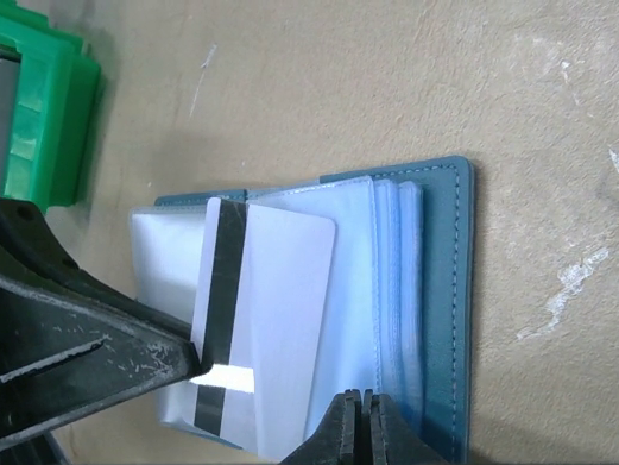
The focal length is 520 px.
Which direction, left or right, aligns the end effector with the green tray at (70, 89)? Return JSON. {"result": "left"}
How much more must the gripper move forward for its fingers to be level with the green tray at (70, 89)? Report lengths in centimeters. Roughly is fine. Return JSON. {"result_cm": 23}
